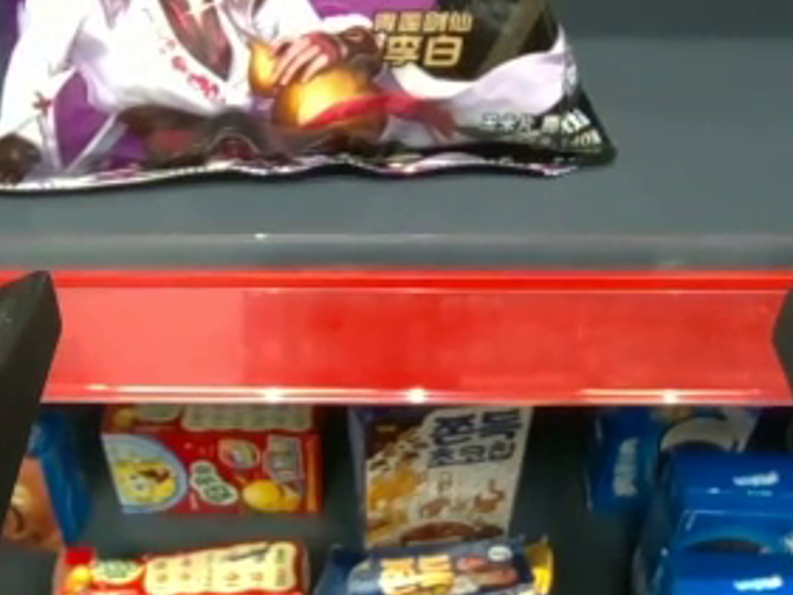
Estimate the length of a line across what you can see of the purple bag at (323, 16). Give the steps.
Actual size ≈ 14.6 cm
Edge pixels: (15, 16), (554, 16)
Size in the image = 554 - 15 = 539 px
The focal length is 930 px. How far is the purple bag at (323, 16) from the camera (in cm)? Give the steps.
Depth = focal length · actual size / size in the image = 930 · 14.6 / 539 = 25.2 cm
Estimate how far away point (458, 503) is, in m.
0.596
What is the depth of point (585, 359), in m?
0.264
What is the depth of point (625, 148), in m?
0.299
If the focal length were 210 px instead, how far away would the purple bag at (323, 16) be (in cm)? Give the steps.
Depth = focal length · actual size / size in the image = 210 · 14.6 / 539 = 5.7 cm
